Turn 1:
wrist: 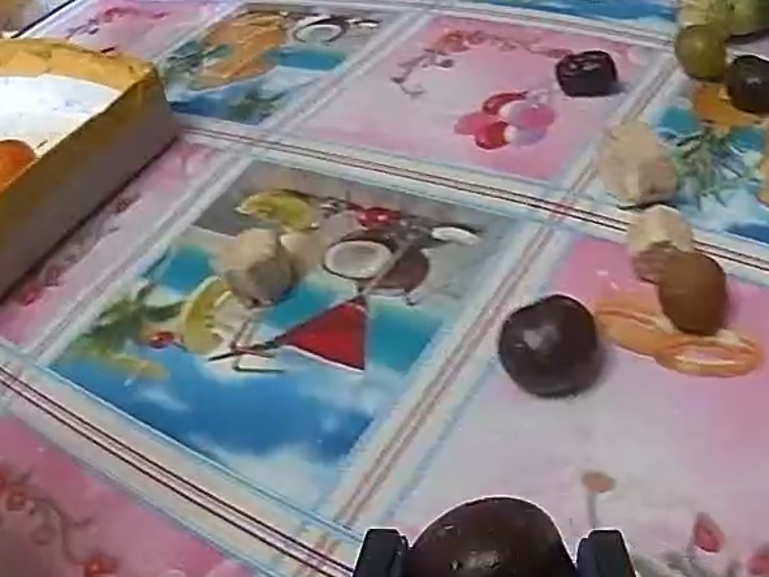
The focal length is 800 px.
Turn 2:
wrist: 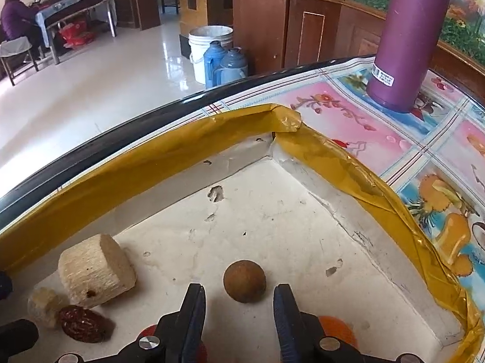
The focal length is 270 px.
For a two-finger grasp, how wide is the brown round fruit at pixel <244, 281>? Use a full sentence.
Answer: A gripper closing on the brown round fruit at pixel <244, 281> needs an opening of about 2 centimetres.
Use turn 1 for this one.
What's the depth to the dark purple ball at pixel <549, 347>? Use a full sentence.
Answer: The dark purple ball at pixel <549, 347> appears at a camera distance of 21 centimetres.
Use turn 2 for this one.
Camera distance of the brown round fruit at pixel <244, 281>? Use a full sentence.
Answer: The distance between the camera and the brown round fruit at pixel <244, 281> comes out to 13 centimetres.
